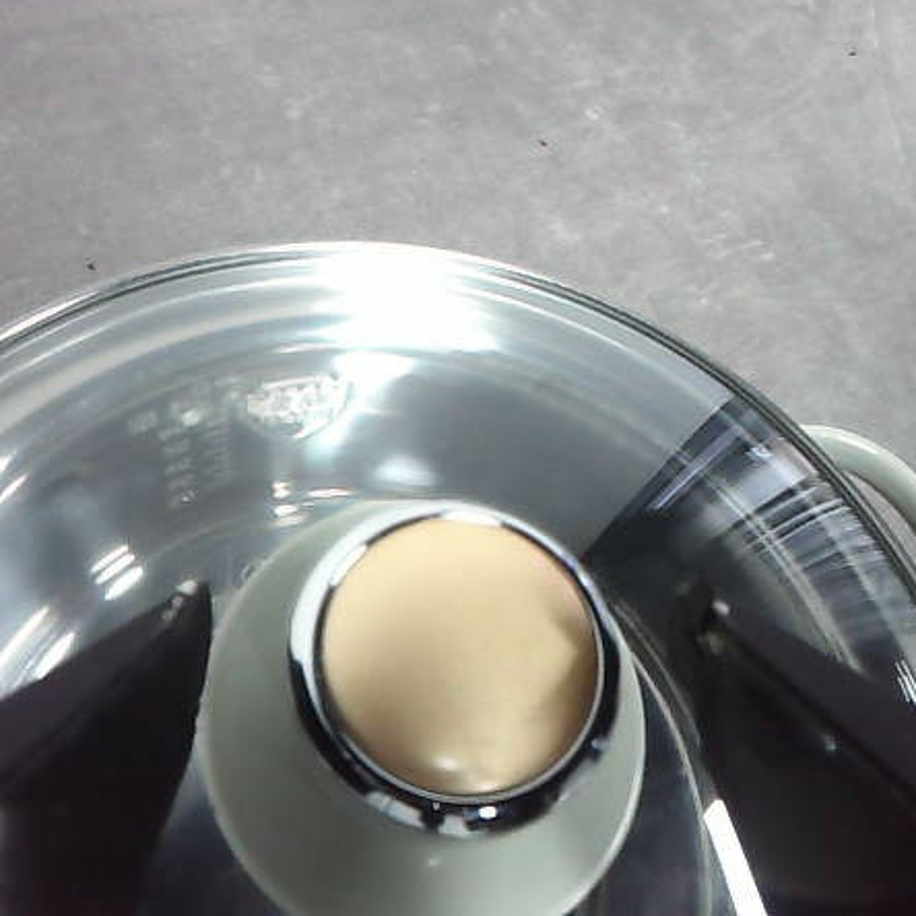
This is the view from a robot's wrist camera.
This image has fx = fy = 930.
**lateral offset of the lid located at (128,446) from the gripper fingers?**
0.072 metres to the left

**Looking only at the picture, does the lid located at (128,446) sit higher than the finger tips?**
yes

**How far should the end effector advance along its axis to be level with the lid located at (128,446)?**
0.083 metres

